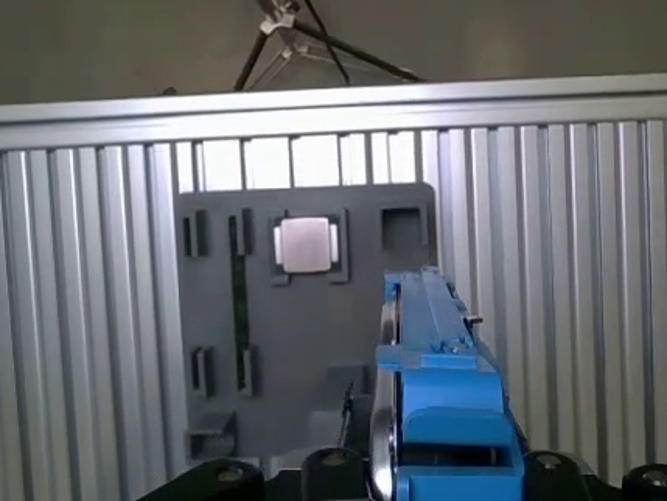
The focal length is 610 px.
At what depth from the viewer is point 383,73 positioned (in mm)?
1251

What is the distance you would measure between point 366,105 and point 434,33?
0.84m

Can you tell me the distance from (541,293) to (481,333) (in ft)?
0.19

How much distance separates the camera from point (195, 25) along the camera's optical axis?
128.0 cm

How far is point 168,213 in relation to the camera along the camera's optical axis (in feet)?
1.66

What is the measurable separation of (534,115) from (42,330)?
438mm

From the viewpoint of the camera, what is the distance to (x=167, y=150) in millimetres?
501

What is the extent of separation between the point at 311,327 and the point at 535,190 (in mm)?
211

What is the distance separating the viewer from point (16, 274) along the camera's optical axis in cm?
52.0

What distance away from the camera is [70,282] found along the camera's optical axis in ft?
1.69

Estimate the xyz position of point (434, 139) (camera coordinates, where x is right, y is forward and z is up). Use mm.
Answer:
(82, 483, 89)

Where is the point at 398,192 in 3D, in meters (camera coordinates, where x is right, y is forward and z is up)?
(0.052, 0.481, 0.046)

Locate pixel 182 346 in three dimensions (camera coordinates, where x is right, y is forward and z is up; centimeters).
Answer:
(-12.2, 51.1, -7.8)

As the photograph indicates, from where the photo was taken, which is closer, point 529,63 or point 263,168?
point 263,168

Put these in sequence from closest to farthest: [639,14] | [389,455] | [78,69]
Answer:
[389,455] → [639,14] → [78,69]

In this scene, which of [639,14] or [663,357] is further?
[639,14]

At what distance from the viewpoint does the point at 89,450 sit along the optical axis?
0.53 m

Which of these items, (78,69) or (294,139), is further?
(78,69)

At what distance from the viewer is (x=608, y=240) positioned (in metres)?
0.48

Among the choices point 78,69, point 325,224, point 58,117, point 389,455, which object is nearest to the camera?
point 389,455

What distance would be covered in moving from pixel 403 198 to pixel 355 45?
33.82 inches

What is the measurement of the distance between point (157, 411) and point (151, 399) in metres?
0.01

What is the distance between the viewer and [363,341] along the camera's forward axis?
49.2 cm
